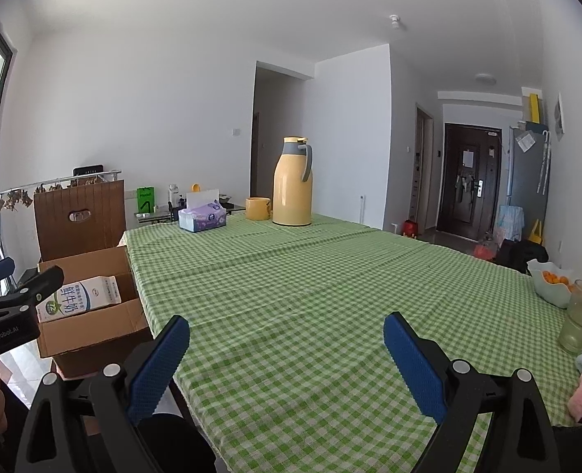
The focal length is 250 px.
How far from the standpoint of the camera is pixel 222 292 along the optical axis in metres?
0.396

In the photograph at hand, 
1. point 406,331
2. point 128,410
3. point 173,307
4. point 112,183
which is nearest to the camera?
point 128,410

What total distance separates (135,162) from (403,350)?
2858 mm

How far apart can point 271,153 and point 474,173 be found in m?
3.873

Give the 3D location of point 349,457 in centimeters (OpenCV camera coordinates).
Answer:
(4.7, 17.2, 13.8)

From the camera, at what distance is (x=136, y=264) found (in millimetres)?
478

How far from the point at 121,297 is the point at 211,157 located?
99.75 inches

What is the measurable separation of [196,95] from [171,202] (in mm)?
1342

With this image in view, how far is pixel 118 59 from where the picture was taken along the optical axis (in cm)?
172.5

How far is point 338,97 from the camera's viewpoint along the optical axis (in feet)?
10.451

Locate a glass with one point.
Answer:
[581,318]

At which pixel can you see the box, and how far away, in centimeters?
(96, 334), 39.4 centimeters

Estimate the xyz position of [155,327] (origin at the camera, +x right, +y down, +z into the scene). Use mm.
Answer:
(-185, 124, 294)

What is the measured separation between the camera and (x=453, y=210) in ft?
13.682

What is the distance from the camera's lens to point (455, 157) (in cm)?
397.1

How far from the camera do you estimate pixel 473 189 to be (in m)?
3.802

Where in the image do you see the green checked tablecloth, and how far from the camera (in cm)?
(330, 285), 44.6 cm

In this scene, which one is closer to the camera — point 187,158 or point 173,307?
point 173,307

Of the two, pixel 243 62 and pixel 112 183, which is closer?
pixel 112 183

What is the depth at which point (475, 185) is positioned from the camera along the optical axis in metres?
3.752
